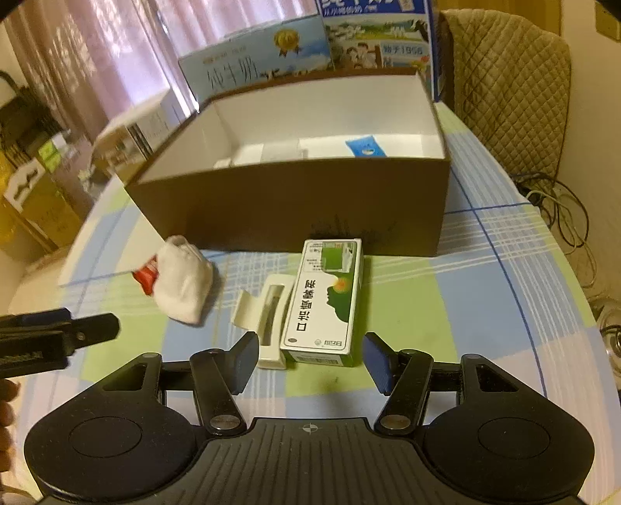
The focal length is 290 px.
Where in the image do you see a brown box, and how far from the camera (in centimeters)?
(295,210), 25.9 centimeters

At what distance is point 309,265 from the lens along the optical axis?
0.264 m

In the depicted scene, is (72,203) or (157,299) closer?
(157,299)

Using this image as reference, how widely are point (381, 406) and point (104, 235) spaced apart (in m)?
0.539

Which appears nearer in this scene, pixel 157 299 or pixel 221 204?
pixel 221 204

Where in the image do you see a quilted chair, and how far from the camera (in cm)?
[505,78], 44.8 cm

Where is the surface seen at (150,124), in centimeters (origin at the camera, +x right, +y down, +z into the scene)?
(-32.6, -29.6, 47.3)

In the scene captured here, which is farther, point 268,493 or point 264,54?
point 264,54

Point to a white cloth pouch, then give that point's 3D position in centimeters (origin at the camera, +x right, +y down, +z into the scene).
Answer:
[183, 280], at (-13.2, 1.2, 28.3)

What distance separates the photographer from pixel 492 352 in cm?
20.2

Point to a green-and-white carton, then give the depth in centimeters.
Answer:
[326,303], 23.6 centimeters

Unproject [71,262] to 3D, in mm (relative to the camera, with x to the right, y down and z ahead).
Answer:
(-477, -13, 435)

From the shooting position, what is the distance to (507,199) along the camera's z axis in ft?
0.953

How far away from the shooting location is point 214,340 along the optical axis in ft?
0.897

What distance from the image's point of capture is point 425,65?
1.328ft

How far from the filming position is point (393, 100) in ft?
1.177

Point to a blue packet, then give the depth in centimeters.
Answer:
[365, 147], 39.2 centimeters

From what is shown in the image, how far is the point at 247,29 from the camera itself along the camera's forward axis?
0.402 metres

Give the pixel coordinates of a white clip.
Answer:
(270,319)

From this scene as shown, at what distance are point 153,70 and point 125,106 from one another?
0.932ft

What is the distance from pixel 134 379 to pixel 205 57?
541mm

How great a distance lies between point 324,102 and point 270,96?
0.086 metres

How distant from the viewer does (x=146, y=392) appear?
6.2 centimetres
